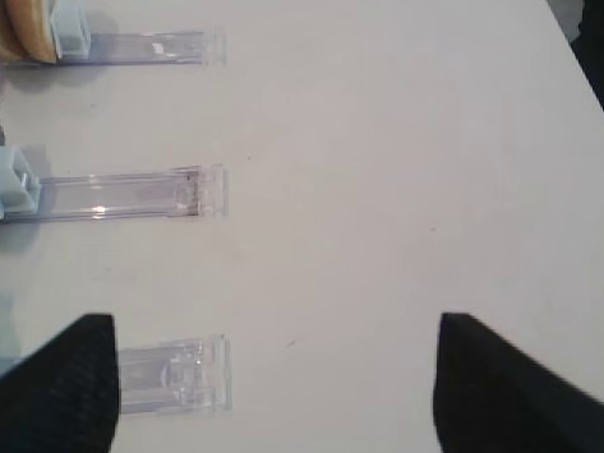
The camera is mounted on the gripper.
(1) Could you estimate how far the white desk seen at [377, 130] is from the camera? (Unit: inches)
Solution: 16.5 inches
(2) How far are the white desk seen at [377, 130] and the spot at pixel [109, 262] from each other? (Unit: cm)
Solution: 19.4 centimeters
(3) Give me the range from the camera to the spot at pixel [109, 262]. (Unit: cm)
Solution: 33.9 centimeters
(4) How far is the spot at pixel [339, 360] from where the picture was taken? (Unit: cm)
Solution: 31.4 centimeters
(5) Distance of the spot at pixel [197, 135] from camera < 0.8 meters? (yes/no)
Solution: Yes
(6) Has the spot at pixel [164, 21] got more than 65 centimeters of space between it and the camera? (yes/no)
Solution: No
